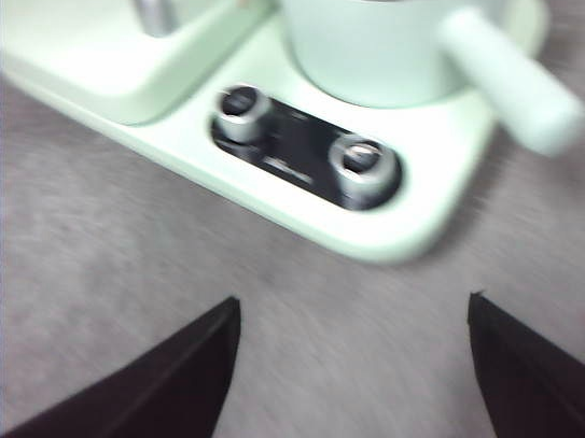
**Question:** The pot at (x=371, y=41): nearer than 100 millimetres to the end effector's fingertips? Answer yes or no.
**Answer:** No.

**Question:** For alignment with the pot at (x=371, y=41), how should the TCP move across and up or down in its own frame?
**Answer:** Right: 10 millimetres; up: 54 millimetres.

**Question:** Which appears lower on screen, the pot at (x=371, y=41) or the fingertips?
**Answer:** The fingertips.

